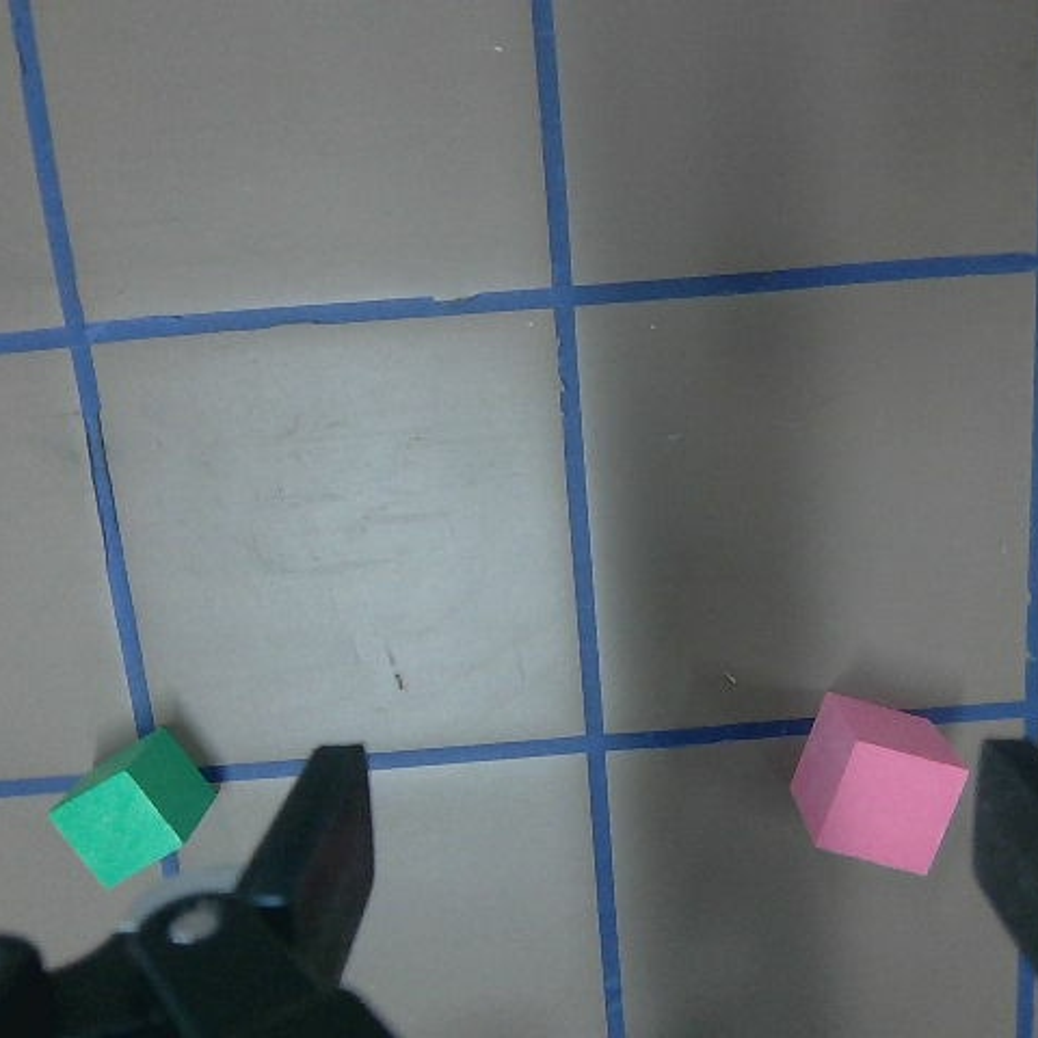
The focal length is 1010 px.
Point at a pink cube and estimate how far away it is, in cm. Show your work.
Position in the image: (876, 779)
Edge pixels: (801, 761), (953, 809)
Apparent size = √((953 - 801)² + (809 - 761)²) = 159 px
Physical size ≈ 7.9 cm
Distance from the camera = focal length × physical size / apparent size = 1010 × 7.9 / 159 = 50.2 cm
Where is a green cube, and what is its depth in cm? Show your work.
Position in the image: (137, 809)
Edge pixels: (102, 766), (170, 853)
Apparent size = √((170 - 102)² + (853 - 766)²) = 110 px
Physical size ≈ 5.6 cm
Distance from the camera = focal length × physical size / apparent size = 1010 × 5.6 / 110 = 51.4 cm
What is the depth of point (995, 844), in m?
0.137
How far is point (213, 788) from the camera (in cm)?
54.4
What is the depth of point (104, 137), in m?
0.471
